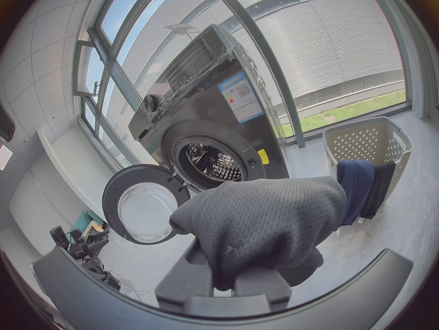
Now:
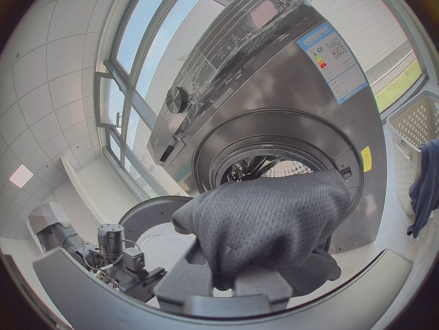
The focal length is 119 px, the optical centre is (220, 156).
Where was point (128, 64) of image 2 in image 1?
[111, 33]
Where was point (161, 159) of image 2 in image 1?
[139, 137]
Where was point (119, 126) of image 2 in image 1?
[95, 95]
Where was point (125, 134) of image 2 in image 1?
[101, 103]
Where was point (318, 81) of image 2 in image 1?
[228, 109]
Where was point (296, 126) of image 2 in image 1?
[217, 131]
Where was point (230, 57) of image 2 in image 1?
[180, 89]
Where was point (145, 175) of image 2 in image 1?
[119, 144]
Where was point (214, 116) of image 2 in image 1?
[173, 118]
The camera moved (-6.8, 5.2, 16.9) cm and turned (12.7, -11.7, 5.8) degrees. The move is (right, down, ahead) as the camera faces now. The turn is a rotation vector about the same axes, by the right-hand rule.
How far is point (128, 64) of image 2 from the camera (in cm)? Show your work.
In image 1: (111, 33)
Lens distortion: too large to triangulate
Depth by eye ≈ 116.4 cm
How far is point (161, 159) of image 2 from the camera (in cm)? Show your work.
In image 1: (139, 137)
Lens distortion: too large to triangulate
Depth by eye ≈ 39.6 cm
